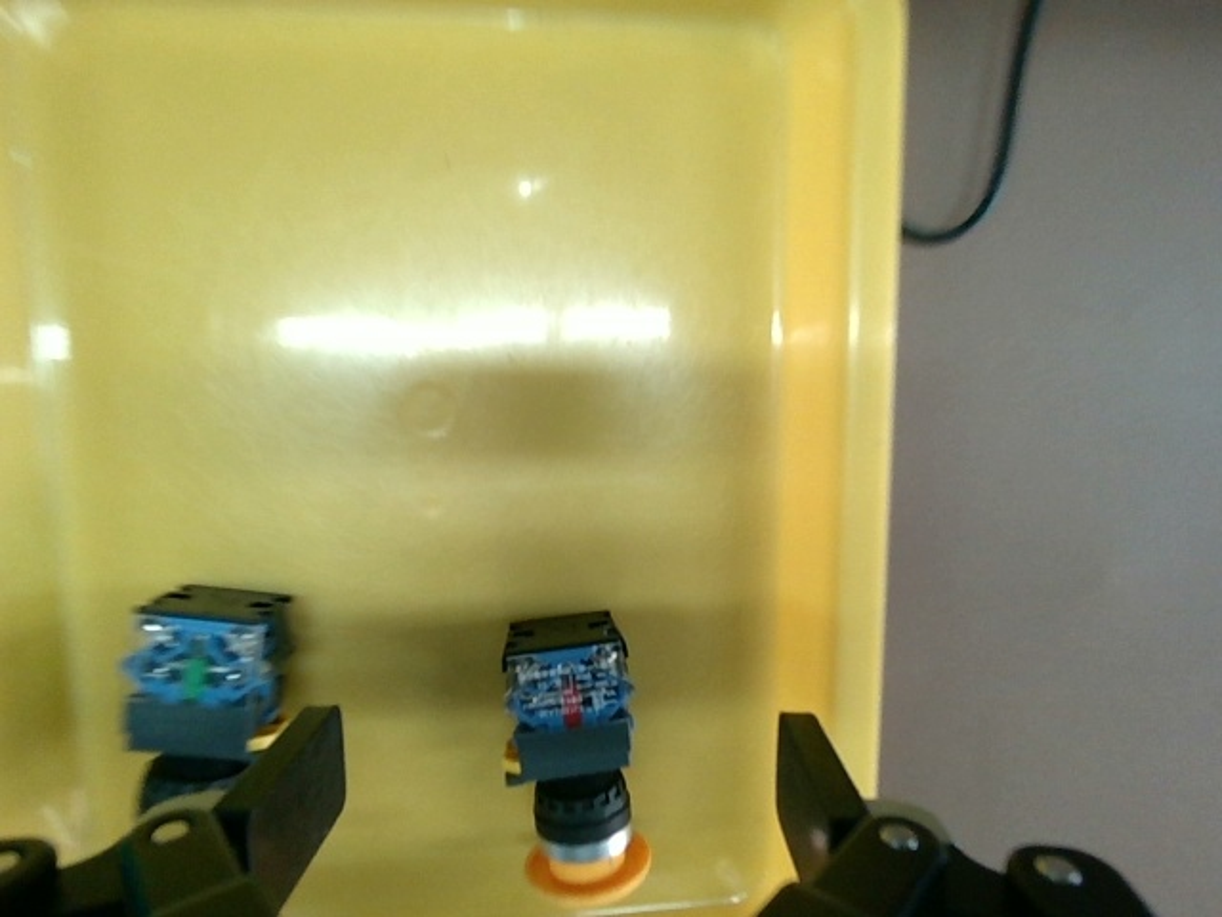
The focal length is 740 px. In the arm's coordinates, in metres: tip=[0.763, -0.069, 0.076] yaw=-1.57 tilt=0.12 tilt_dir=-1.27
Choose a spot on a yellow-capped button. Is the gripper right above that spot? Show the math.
Yellow-capped button: pixel (568, 717)
Spot straight below the gripper: (557, 660)
Offset right in the image: about 0.002 m
Offset up in the image: about -0.015 m
Image right, in the arm's axes = (cos(yaw), sin(yaw)) = (cos(-1.57), sin(-1.57)) = (0.001, -1.000)
Image up, in the arm's axes = (-sin(yaw), cos(yaw)) = (1.000, 0.001)
Move = offset right * image right + offset up * image up = 0.002 * (0.001, -1.000) + (-0.015) * (1.000, 0.001) = (-0.015, -0.002) m
New position = tip + move = (0.763, -0.069) + (-0.015, -0.002) = (0.748, -0.071) m
Length of the move = sqrt((-0.015)^2 + (-0.002)^2) = 0.015 m
Lined up (within 0.02 m)? 0.015 < 0.02, so yes
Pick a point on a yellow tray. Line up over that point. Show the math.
Yellow tray: pixel (571, 232)
Spot straight below the gripper: (557, 660)
Offset right in the image: about 0.007 m
Offset up in the image: about 0.123 m
Image right, in the arm's axes = (cos(yaw), sin(yaw)) = (cos(-1.57), sin(-1.57)) = (0.001, -1.000)
Image up, in the arm's axes = (-sin(yaw), cos(yaw)) = (1.000, 0.001)
Move = offset right * image right + offset up * image up = 0.007 * (0.001, -1.000) + 0.123 * (1.000, 0.001) = (0.123, -0.007) m
New position = tip + move = (0.763, -0.069) + (0.123, -0.007) = (0.886, -0.076) m
Length of the move = sqrt(0.123^2 + (-0.007)^2) = 0.123 m
Lined up before moving (within 0.02 m)? 0.123 >= 0.02, so no
